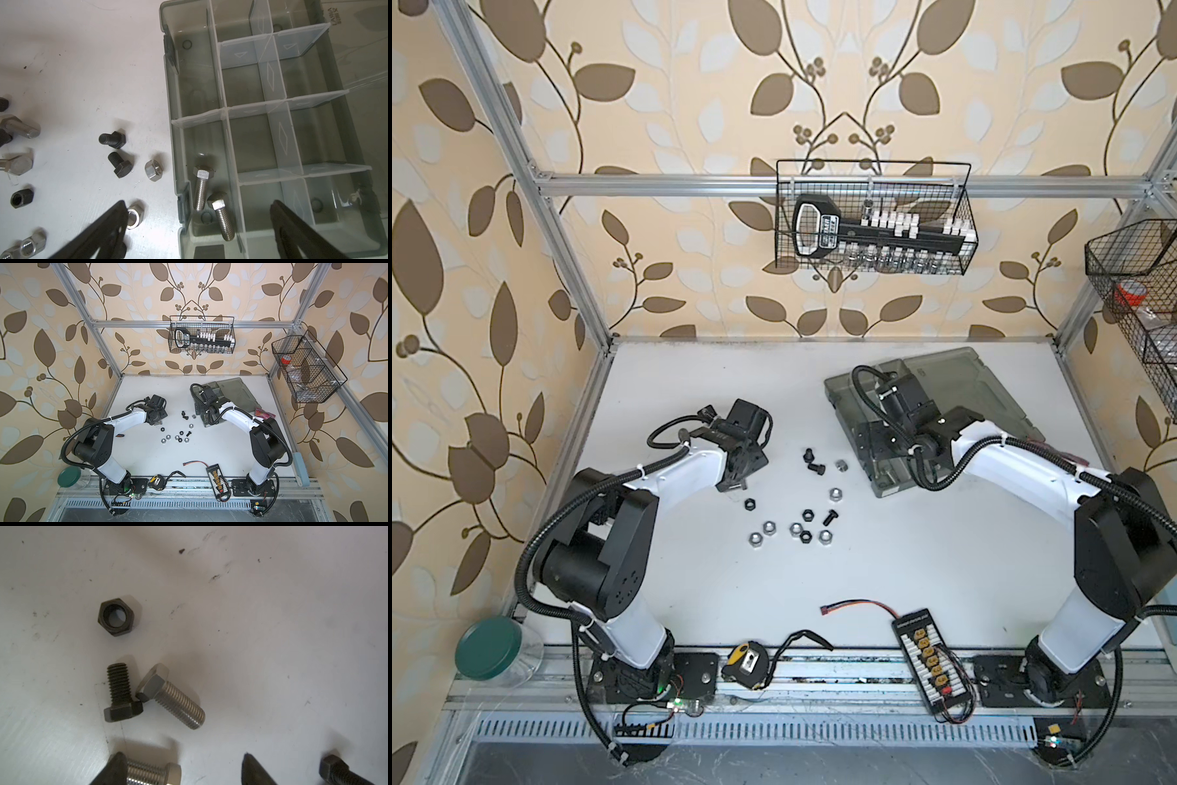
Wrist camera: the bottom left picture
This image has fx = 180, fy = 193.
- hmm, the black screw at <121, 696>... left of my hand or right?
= left
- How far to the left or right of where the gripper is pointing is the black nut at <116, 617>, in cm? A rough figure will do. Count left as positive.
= 5
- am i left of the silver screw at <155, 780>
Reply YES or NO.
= NO
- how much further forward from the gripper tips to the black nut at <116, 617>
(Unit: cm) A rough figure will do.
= 7
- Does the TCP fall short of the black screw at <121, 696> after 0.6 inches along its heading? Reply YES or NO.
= YES
